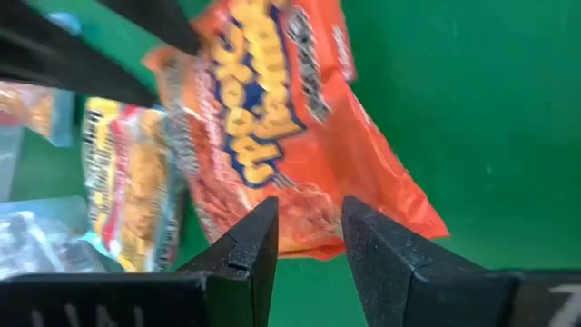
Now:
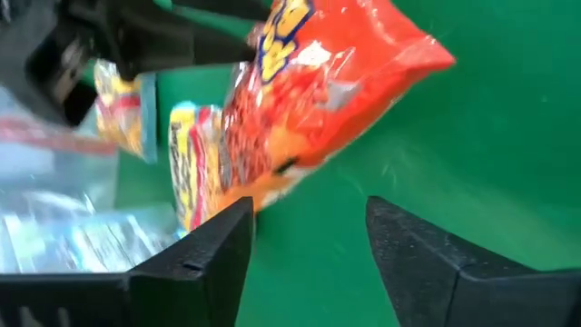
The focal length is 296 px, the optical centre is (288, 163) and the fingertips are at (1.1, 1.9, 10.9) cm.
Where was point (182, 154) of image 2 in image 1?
[99, 149]
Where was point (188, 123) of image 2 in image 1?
[112, 114]
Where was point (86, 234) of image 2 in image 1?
out of view
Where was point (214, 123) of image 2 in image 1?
[143, 122]
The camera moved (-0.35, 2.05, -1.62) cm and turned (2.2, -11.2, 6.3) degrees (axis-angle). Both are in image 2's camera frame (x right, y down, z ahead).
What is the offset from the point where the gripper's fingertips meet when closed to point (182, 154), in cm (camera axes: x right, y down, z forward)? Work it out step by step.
In image 1: (99, 149)
Lens distortion: small
Corrected for the turn = (99, 149) rotated by (-2.2, 11.2, -6.3) degrees = (172, 177)
Disparity in y = 177 - 154 = 23 px
Pixels from centre = 177 - 163 = 14 px
Depth = (focal length * move down - pixels from centre * move ahead) / disparity = (296 * 2.05 - 14 * (-1.62)) / 23 = (606.8 - (-22.68)) / 23 = 629.48 / 23 = 27.4 cm
Right of the camera = (x - centre x) * depth / focal length = (182 - 288) * 27.4 / 296 = -9.8 cm
Down from the camera = (y - centre y) * depth / focal length = (154 - 163) * 27.4 / 296 = -0.8 cm
Offset = (right, down, depth) - fingertips = (-9.8, -0.8, 27.4) - (1.1, 1.9, 10.9) = (-10.9, -2.7, 16.5) cm
Between the fingers? no
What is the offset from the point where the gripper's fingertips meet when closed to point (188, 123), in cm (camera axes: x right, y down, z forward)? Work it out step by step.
In image 1: (112, 114)
Lens distortion: small
Corrected for the turn = (112, 114) rotated by (-2.2, 11.2, -6.3) degrees = (180, 144)
Disparity in y = 144 - 123 = 21 px
Pixels from centre = 144 - 163 = -19 px
Depth = (focal length * move down - pixels from centre * move ahead) / disparity = (296 * 2.05 - (-19) * (-1.62)) / 21 = (606.8 - 30.78) / 21 = 576.02 / 21 = 27.4 cm
Right of the camera = (x - centre x) * depth / focal length = (188 - 288) * 27.4 / 296 = -9.3 cm
Down from the camera = (y - centre y) * depth / focal length = (123 - 163) * 27.4 / 296 = -3.7 cm
Offset = (right, down, depth) - fingertips = (-9.3, -3.7, 27.4) - (1.1, 1.9, 10.9) = (-10.4, -5.6, 16.5) cm
Between the fingers? no
